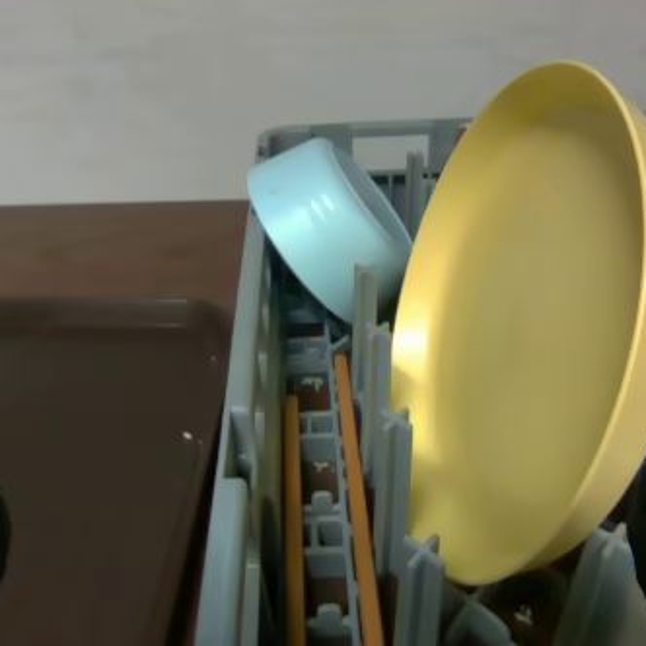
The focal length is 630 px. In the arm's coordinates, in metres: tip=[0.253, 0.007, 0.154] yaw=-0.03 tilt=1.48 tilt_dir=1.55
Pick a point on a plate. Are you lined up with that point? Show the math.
Plate: pixel (545, 316)
Going straight down, the gripper lands: below the image
Error right in the image ~ 0.091 m
Error up in the image ~ 0.148 m
Image right, in the arm's axes = (cos(yaw), sin(yaw)) = (cos(-0.03), sin(-0.03)) = (1.000, -0.030)
Image up, in the arm's axes = (-sin(yaw), cos(yaw)) = (0.030, 1.000)
Move = error right * image right + error up * image up = 0.091 * (1.000, -0.030) + 0.148 * (0.030, 1.000) = (0.095, 0.145) m
Goal = tip + move = (0.253, 0.007) + (0.095, 0.145) = (0.348, 0.152) m
Distance to move = sqrt(0.095**2 + 0.145**2) = 0.173 m
Lined up (within 0.02 m)? 0.173 >= 0.02, so no
